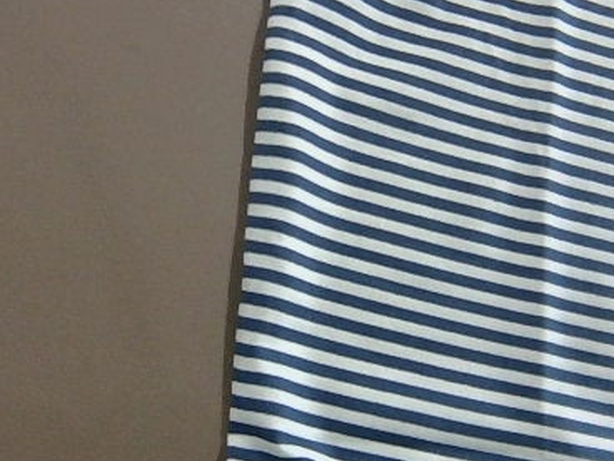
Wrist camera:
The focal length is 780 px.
What's the depth to pixel (299, 189)? Reply in plain English.
Around 19.9 cm.
What's the depth to pixel (316, 294)? Reply in plain English.
Around 19.8 cm.
What's the depth to pixel (376, 52)? Reply in plain English.
Around 21.5 cm.
What's the depth to pixel (464, 202)? Reply in plain English.
Around 21.4 cm.
